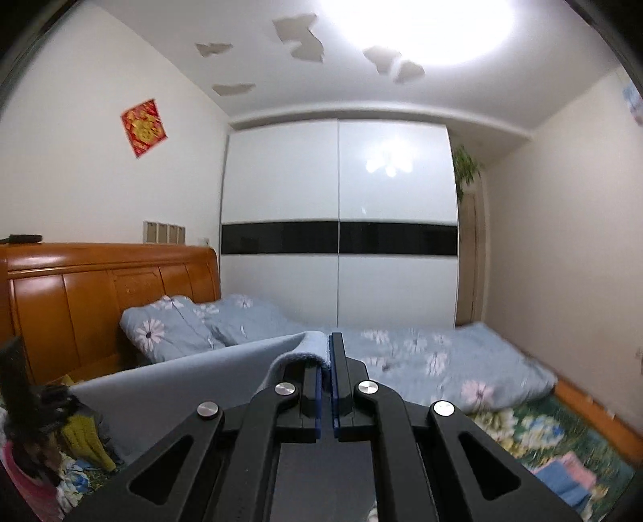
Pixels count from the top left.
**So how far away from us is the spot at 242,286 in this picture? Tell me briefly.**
2.08m.

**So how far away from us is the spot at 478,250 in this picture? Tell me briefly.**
3.17m.

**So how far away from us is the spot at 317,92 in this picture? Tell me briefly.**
1.73m.

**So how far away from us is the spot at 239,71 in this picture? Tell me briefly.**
1.33m.

